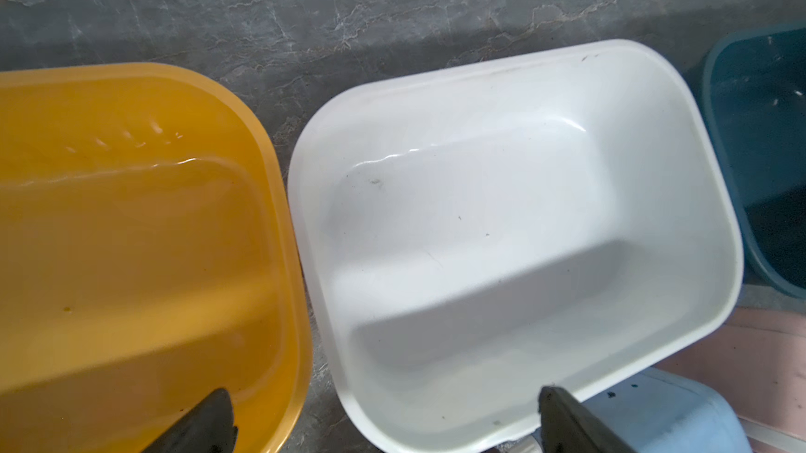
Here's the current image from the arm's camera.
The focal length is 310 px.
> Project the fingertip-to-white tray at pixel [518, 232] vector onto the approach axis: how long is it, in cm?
13.6 cm.
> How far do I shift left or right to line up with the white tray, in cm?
9.8 cm right.
